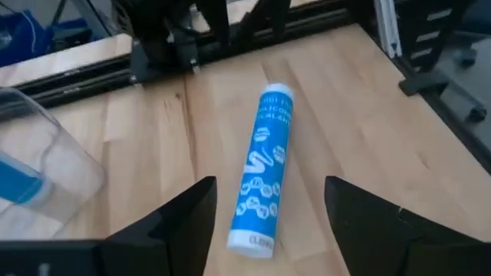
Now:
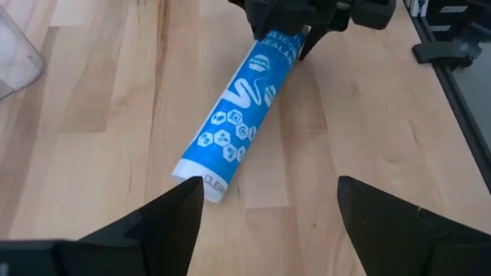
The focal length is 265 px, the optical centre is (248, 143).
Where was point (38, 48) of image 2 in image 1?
[99, 162]
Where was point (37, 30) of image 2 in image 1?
[96, 147]
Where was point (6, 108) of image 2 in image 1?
[84, 216]
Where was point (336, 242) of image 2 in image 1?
hidden
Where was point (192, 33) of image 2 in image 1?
[213, 120]
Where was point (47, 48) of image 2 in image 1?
[105, 160]
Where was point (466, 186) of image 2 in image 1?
[486, 196]
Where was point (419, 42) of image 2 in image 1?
[403, 78]
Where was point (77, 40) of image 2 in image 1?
[126, 148]
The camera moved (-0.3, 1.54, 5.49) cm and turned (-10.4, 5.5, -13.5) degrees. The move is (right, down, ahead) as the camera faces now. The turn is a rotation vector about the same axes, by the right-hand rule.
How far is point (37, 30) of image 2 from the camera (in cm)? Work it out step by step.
In image 1: (96, 147)
Lens distortion: small
Without the rotation = (96, 147) rotated by (10.4, -5.5, 13.5) degrees = (65, 55)
Parallax in x = 65 - 37 = 28 px
Pixels from centre = 65 - 248 = -183 px
Depth = (focal length * move right - pixels from centre * move ahead) / parallax = (265 * (-0.3) - (-183) * 5.49) / 28 = (-79.5 - (-1004.67)) / 28 = 925.17 / 28 = 33.0 cm
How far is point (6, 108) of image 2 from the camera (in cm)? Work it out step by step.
In image 1: (84, 216)
Lens distortion: small
Without the rotation = (84, 216) rotated by (10.4, -5.5, 13.5) degrees = (43, 125)
Parallax in x = 43 - 6 = 37 px
Pixels from centre = 43 - 248 = -205 px
Depth = (focal length * move right - pixels from centre * move ahead) / parallax = (265 * (-0.3) - (-205) * 5.49) / 37 = (-79.5 - (-1125.45)) / 37 = 1045.95 / 37 = 28.3 cm
